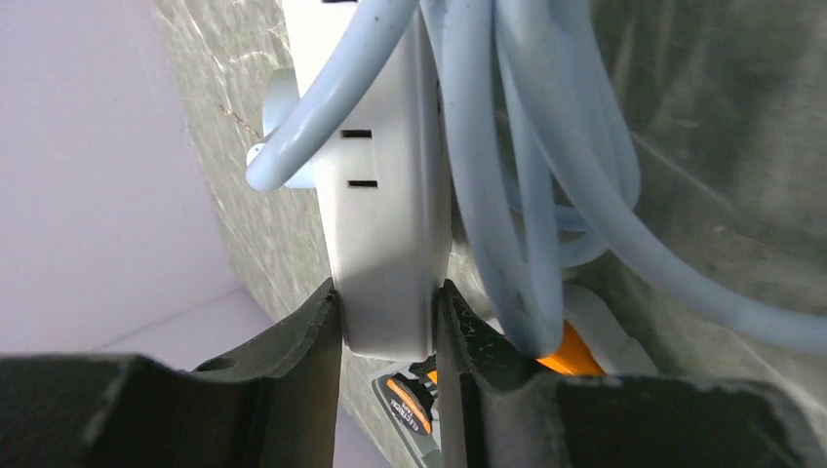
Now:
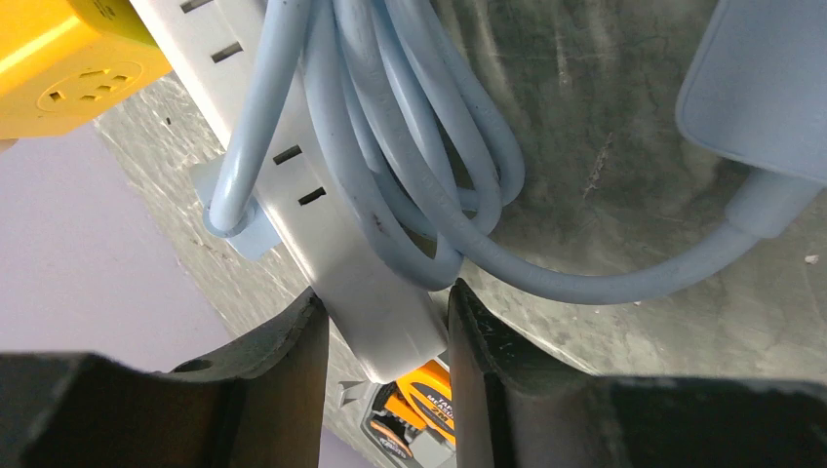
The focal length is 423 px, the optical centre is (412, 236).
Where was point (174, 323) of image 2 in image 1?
[162, 194]
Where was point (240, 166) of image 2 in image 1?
moved
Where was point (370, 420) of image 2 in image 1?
[388, 378]
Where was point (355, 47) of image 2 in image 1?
moved
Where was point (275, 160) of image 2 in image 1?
moved
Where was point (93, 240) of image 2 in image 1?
[94, 66]
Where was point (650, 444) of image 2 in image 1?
on the gripper
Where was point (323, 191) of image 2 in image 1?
moved
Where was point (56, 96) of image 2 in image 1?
out of view
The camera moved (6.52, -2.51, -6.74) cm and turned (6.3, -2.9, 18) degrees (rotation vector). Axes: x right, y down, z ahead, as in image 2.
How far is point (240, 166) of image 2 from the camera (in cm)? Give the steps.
In image 1: it moved, so can't triangulate
Depth by eye ≈ 9.2 cm
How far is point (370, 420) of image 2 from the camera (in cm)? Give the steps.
In image 1: (388, 378)
Lens distortion: small
Corrected for the turn = (388, 378) rotated by (-6.3, 2.9, -18) degrees = (463, 429)
Shift in x = 463 - 370 = 93 px
Pixels from centre = 463 - 412 = 51 px
Depth = (focal length * move right - pixels from centre * move ahead) / shift = (423 * 6.52 - 51 * (-6.74)) / 93 = (2757.96 - (-343.74)) / 93 = 3101.7 / 93 = 33.4 cm
